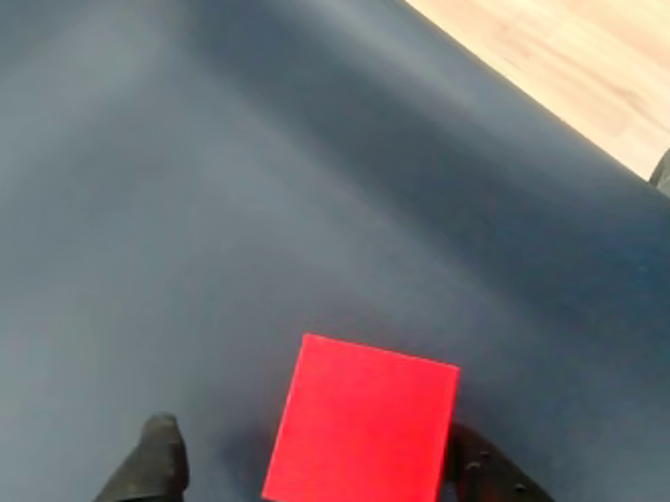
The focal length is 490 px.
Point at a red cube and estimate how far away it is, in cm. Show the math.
Pixel: (362, 436)
Edge pixels: (283, 414), (445, 455)
Span in pixels = √((445 − 283)² + (455 − 414)²) = 167 px
Actual span ≈ 3.9 cm
Depth = focal length × actual span / span in pixels = 490 × 3.9 / 167 = 11.4 cm
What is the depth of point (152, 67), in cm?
17.9
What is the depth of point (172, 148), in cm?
17.1
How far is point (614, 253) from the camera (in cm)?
15.6
